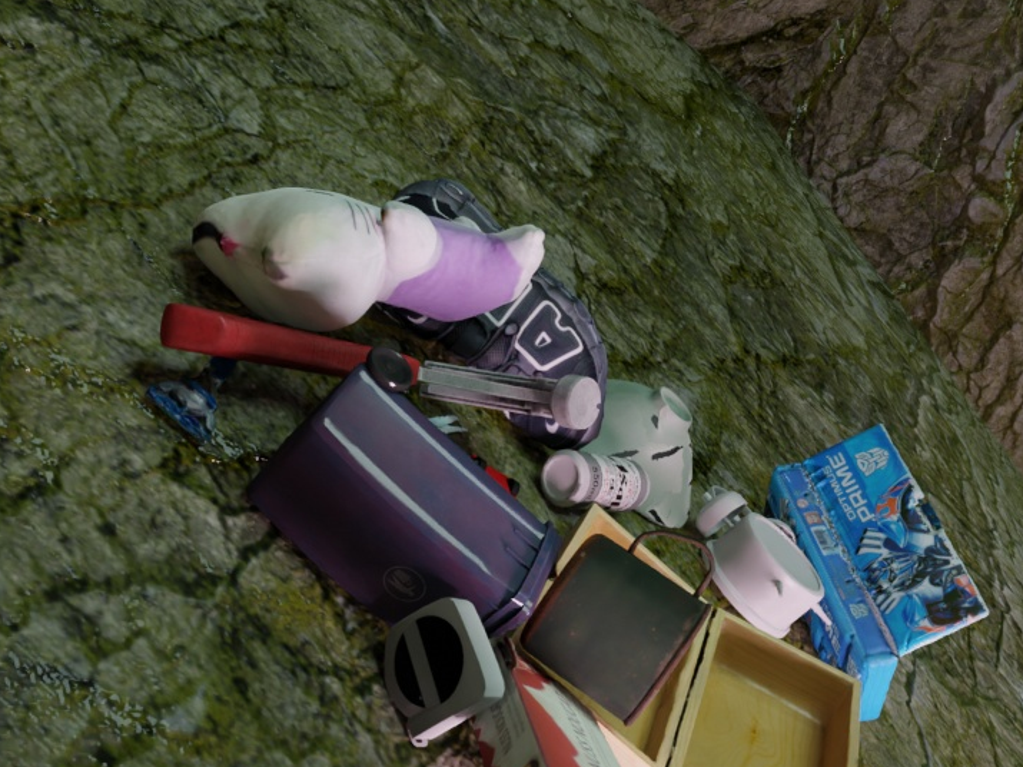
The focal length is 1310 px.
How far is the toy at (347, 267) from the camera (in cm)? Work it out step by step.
Edges: (192, 240), (527, 287)
True size across the line of sight ≈ 21.9 cm
Size in pixels = √((527 - 192)² + (287 - 240)²) = 338 px
Distance from the camera = focal length · true size / size in pixels = 1310 · 21.9 / 338 = 84.9 cm
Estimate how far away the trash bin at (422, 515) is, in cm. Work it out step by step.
Edges: (303, 421), (520, 624)
True size across the line of sight ≈ 16.7 cm
Size in pixels = √((520 - 303)² + (624 - 421)²) = 297 px
Distance from the camera = focal length · true size / size in pixels = 1310 · 16.7 / 297 = 73.7 cm
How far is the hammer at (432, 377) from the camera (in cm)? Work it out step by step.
Edges: (161, 324), (601, 404)
True size across the line of sight ≈ 28.0 cm
Size in pixels = √((601 - 161)² + (404 - 324)²) = 447 px
Distance from the camera = focal length · true size / size in pixels = 1310 · 28.0 / 447 = 82.1 cm
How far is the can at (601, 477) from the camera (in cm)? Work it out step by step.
Edges: (540, 475), (649, 486)
True size across the line of sight ≈ 8.5 cm
Size in pixels = √((649 - 540)² + (486 - 475)²) = 110 px
Distance from the camera = focal length · true size / size in pixels = 1310 · 8.5 / 110 = 101.2 cm
